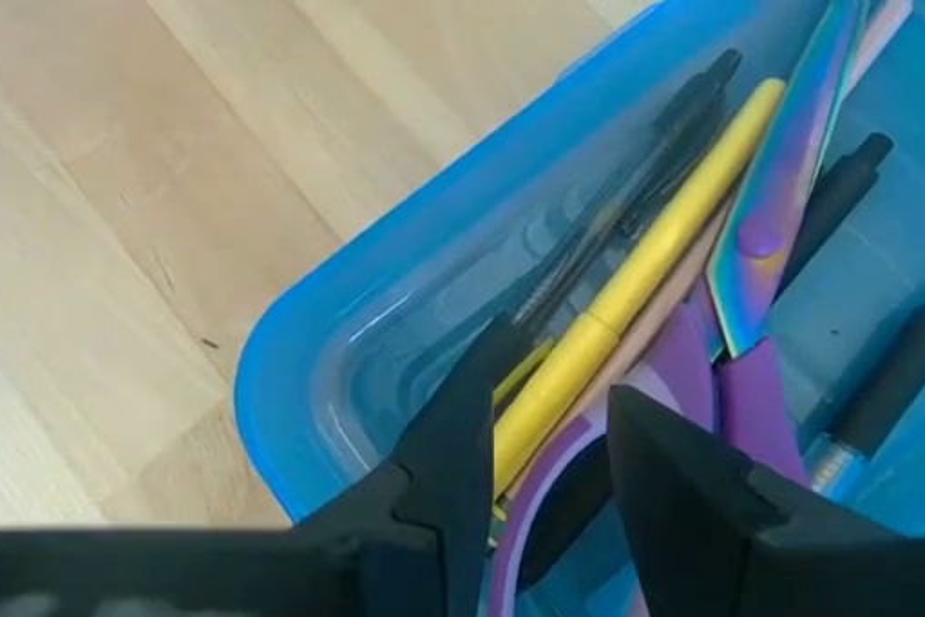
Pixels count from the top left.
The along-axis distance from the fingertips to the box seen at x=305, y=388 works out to 3 centimeters.
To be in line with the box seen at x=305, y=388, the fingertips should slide 6 centimeters to the left.
